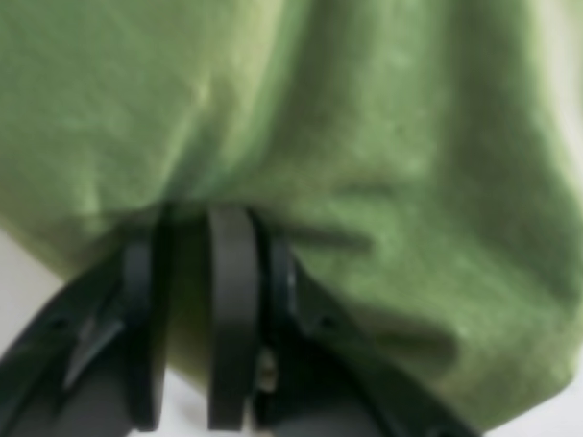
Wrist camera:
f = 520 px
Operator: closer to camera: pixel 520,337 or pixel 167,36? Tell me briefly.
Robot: Looks like pixel 167,36.
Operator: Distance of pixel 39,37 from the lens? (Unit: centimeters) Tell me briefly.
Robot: It's 10.0 cm away.
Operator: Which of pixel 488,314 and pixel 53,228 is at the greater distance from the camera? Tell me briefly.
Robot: Pixel 488,314, I'd say.
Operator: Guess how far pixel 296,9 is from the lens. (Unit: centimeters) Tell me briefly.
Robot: Depth: 11.8 cm.
